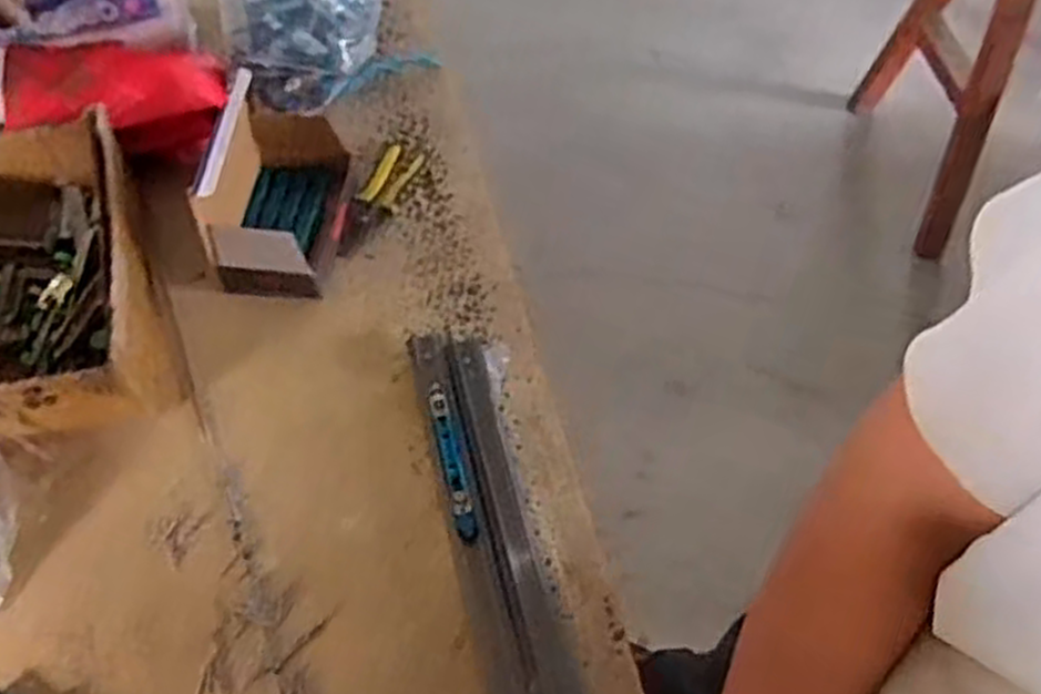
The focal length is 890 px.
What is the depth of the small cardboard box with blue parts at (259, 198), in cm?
92.1
